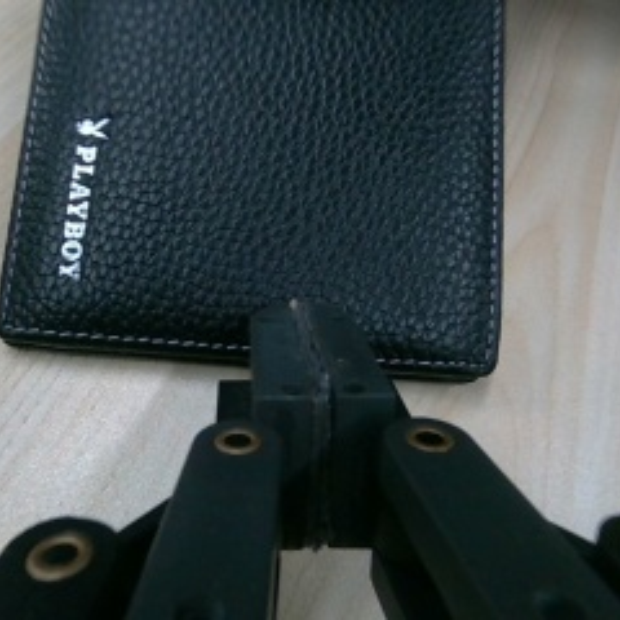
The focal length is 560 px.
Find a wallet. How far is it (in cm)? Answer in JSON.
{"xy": [259, 166], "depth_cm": 12.0}
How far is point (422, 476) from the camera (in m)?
0.061
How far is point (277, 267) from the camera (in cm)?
10.9
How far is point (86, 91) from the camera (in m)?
0.122
